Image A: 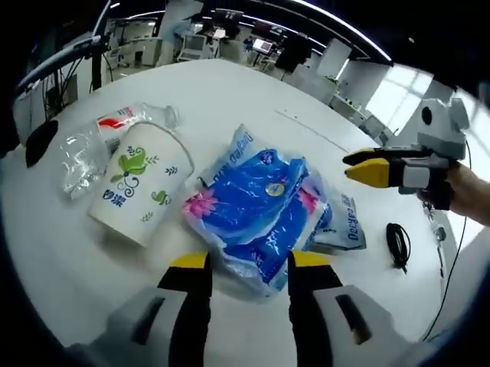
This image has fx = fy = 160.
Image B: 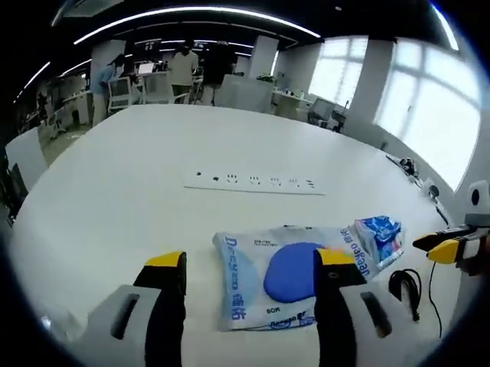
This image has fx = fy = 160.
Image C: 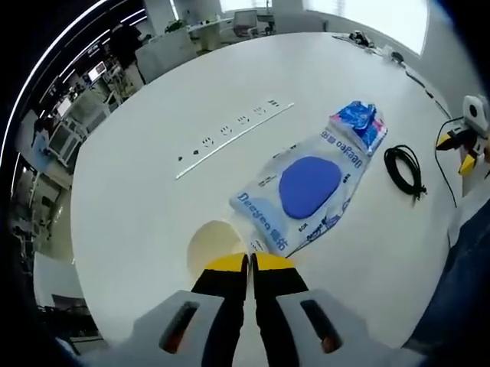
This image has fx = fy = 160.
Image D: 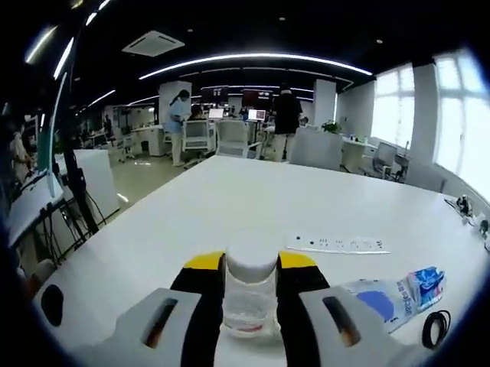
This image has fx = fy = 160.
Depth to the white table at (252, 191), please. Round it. 54 centimeters or so.
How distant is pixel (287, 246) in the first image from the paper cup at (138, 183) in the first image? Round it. Estimated: 13 centimeters.
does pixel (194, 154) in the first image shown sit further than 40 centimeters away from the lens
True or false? false
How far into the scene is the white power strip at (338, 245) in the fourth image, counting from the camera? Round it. The white power strip at (338, 245) in the fourth image sits about 31 centimeters away.
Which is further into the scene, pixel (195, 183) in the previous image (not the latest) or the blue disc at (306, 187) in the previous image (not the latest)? Pixel (195, 183) in the previous image (not the latest) is deeper.
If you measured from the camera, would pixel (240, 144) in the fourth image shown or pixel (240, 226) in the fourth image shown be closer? Pretty sure it's pixel (240, 226) in the fourth image shown.
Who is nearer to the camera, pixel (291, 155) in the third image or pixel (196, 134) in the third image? That's pixel (291, 155) in the third image.
